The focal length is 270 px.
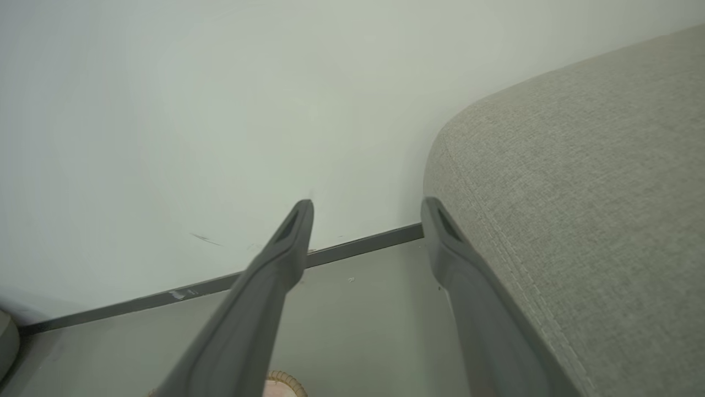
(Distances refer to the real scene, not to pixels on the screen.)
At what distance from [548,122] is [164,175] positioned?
55.8cm

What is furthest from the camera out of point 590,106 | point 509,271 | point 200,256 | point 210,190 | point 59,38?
point 200,256

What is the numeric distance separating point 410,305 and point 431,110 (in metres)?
0.349

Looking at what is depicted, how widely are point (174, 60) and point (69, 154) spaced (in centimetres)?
27.8

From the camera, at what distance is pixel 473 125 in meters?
0.263

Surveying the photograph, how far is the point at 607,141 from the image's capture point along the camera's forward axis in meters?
0.167

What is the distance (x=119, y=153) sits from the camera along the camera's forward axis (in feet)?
1.463

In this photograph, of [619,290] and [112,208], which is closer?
[619,290]

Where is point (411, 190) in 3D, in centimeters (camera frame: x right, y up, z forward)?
(11.0, 1.1, 52.6)

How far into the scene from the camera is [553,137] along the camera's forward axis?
19.3 cm

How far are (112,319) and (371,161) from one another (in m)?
0.897

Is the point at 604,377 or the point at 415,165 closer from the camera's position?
the point at 604,377

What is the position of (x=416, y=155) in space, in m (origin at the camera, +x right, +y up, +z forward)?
(0.109, 0.072, 0.475)

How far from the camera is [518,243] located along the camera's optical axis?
0.541ft

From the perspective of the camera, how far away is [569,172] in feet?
0.550

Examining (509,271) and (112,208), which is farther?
(112,208)

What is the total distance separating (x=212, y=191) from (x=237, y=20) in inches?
11.65

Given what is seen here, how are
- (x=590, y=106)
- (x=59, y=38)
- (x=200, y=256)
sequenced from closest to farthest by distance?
1. (x=590, y=106)
2. (x=59, y=38)
3. (x=200, y=256)

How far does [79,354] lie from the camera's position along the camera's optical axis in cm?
69.9

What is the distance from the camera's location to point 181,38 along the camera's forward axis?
0.347m

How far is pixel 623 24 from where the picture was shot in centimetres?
34.5

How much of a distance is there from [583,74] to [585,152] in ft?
0.383

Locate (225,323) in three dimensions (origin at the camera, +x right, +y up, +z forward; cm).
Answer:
(-3.0, -2.9, 6.2)
